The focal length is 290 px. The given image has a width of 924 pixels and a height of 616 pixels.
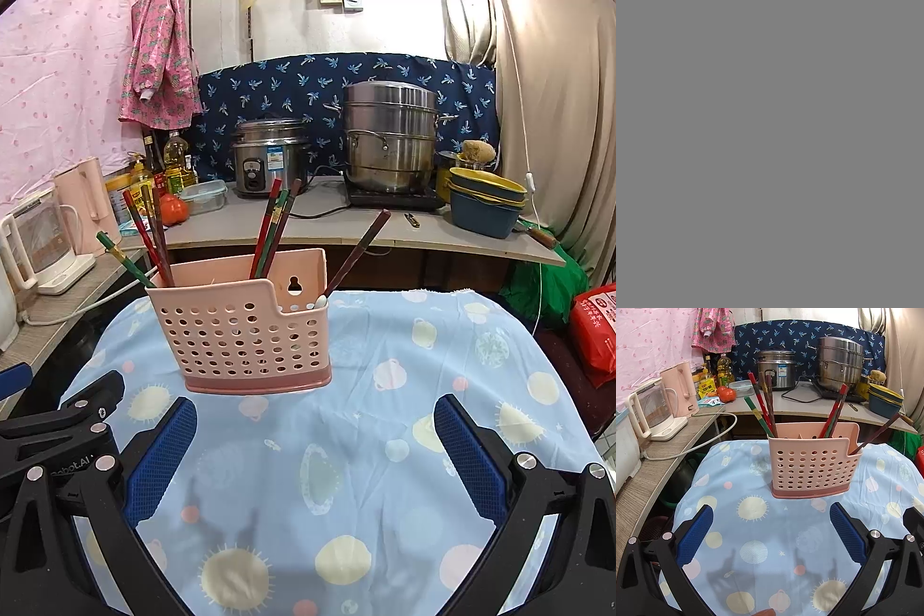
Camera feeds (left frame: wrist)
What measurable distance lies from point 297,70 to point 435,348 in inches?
41.99

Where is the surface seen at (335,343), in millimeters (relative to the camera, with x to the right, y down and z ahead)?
(36, 47, 388)

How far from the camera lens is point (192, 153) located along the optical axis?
1095 millimetres

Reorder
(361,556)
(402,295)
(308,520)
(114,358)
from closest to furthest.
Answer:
(361,556) → (308,520) → (114,358) → (402,295)

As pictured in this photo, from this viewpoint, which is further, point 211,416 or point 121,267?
point 121,267

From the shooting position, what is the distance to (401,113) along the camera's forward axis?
60.5 centimetres

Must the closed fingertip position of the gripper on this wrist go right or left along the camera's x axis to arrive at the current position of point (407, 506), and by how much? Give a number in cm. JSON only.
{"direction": "right", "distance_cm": 8.4}

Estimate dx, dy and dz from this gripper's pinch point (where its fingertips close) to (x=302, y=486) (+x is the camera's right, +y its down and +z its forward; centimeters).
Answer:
(-1.1, 12.5, 11.0)

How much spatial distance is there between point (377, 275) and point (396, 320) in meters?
0.419

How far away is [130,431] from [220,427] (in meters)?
0.120

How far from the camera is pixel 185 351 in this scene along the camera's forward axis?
0.307 metres

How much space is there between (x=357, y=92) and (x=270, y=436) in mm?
805

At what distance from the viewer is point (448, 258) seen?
2.372 ft

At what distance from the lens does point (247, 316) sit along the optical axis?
0.913ft

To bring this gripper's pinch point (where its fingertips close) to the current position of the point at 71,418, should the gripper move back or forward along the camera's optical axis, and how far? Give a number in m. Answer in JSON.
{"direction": "back", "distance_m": 0.042}

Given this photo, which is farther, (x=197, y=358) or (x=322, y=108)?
(x=322, y=108)

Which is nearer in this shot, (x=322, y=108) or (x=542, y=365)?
(x=542, y=365)

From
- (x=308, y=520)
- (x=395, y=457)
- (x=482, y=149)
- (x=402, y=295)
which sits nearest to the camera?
(x=308, y=520)

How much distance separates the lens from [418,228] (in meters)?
0.660

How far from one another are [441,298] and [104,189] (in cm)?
76.8

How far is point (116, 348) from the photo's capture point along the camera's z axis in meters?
0.389

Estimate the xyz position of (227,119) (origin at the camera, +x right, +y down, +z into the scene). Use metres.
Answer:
(-0.326, -0.760, 0.981)

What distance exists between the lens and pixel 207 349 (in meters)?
0.301

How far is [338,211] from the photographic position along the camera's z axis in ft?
2.485

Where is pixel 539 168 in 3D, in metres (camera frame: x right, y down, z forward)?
(0.836, -0.522, 0.730)

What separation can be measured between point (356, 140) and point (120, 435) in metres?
0.818

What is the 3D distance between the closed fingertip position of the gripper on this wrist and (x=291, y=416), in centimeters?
19.0
